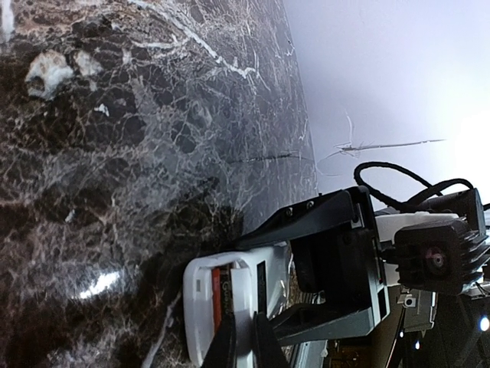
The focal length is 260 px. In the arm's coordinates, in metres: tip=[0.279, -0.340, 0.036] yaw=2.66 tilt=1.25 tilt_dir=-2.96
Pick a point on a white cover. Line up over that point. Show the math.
White cover: pixel (245, 296)
Going straight down, the gripper lands at: (201, 318)
Gap right in the image ~ -0.002 m
Gap up in the image ~ 0.011 m
Image right, in the arm's axes = (cos(yaw), sin(yaw)) = (cos(2.66), sin(2.66)) = (-0.886, 0.463)
Image up, in the arm's axes = (-sin(yaw), cos(yaw)) = (-0.463, -0.886)
Move = gap right * image right + gap up * image up = -0.002 * (-0.886, 0.463) + 0.011 * (-0.463, -0.886) = (-0.003, -0.011) m
New position = tip + move = (0.279, -0.340) + (-0.003, -0.011) = (0.276, -0.351) m
Length of the move = sqrt((-0.003)**2 + (-0.011)**2) = 0.011 m
Already lined up (within 0.02 m)? 0.011 < 0.02, so yes
